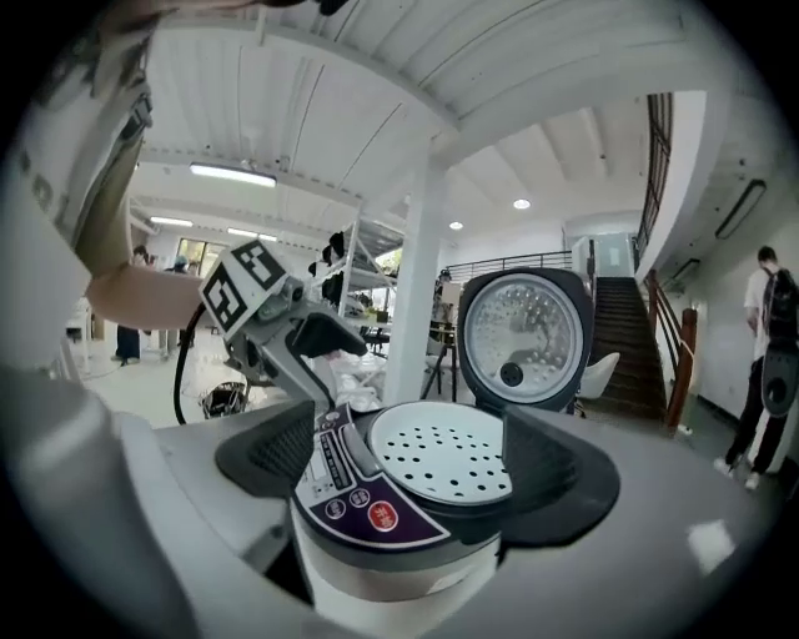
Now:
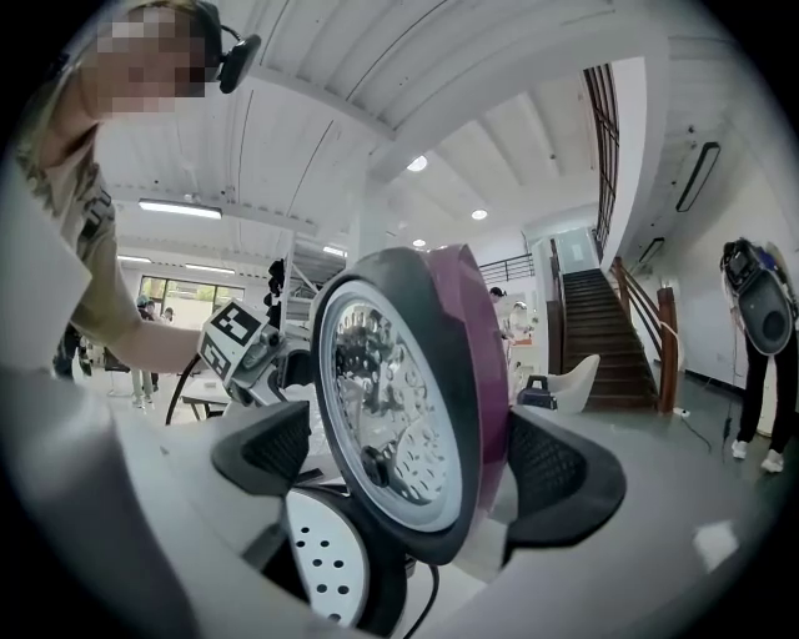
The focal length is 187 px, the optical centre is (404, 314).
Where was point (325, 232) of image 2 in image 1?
[374, 208]
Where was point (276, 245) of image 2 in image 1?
[321, 216]
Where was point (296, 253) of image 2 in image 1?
[360, 229]
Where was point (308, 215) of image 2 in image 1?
[359, 190]
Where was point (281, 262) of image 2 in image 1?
[341, 235]
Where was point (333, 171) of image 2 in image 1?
[392, 151]
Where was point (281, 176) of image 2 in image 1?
[339, 151]
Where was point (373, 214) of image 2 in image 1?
[433, 198]
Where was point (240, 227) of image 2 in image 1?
[287, 196]
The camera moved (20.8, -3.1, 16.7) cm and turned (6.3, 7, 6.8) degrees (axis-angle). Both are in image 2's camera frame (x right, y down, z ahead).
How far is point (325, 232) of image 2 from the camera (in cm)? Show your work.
In image 1: (374, 208)
Lens distortion: too large to triangulate
Estimated depth ≈ 244.7 cm
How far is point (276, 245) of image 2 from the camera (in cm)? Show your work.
In image 1: (321, 216)
Lens distortion: too large to triangulate
Estimated depth ≈ 316.1 cm
